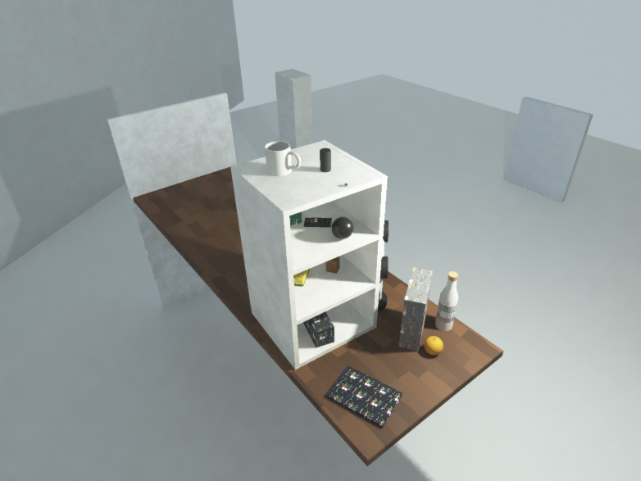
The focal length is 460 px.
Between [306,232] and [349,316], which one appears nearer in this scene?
[306,232]

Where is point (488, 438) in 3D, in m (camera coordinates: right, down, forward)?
(0.786, 0.926, 2.132)

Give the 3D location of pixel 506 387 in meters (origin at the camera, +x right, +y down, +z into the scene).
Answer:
(0.961, 0.760, 2.364)

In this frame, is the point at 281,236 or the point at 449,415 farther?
the point at 449,415

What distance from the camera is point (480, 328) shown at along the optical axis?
2.701 m

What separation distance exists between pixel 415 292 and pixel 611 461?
1.418m

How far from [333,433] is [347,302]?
83.0cm

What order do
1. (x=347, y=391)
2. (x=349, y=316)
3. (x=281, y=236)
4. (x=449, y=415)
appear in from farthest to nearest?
(x=449, y=415), (x=349, y=316), (x=347, y=391), (x=281, y=236)

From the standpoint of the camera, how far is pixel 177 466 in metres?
2.054

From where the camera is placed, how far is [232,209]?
230.6 cm

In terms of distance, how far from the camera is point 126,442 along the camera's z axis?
84.90 inches

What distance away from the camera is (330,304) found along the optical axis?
1418 mm

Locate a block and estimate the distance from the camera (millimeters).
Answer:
(333,265), 1525 millimeters

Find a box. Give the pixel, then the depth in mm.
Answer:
[320,329], 1492 mm

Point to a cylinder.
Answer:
(325,160)

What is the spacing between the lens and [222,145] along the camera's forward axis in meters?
2.613

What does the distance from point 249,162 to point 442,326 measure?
859 mm

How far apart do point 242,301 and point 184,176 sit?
110.3 cm

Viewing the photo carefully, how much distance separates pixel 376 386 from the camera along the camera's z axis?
1.403 metres

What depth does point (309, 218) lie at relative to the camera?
1.466 meters
